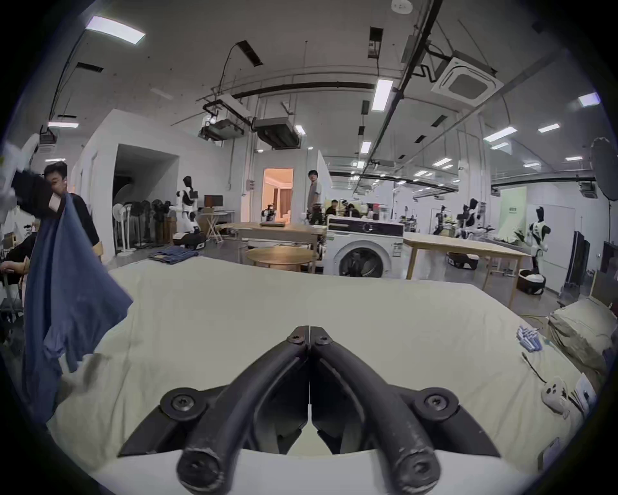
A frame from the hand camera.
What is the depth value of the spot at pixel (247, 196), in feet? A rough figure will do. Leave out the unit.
20

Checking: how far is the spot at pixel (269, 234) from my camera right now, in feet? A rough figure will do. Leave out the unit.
5

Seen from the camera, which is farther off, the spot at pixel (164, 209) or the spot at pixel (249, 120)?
spot at pixel (249, 120)

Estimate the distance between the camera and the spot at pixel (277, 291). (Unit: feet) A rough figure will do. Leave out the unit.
2

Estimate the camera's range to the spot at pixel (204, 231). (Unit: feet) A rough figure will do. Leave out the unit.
14

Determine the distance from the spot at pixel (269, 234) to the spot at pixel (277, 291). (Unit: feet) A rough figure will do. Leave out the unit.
3

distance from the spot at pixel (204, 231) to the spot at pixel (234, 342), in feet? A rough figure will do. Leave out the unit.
15

